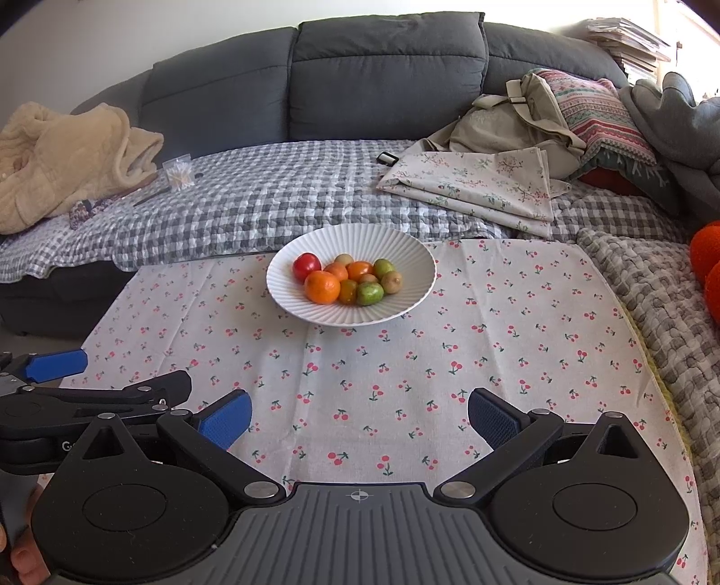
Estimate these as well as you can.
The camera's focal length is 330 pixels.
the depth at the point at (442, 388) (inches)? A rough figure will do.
13 inches
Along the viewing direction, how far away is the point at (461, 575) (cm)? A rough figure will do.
4 centimetres
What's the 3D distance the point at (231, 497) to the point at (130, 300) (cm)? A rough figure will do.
57 centimetres
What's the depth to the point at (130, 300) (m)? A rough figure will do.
0.48 metres
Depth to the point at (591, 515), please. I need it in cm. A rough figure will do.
4 centimetres
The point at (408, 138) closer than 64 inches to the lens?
Yes
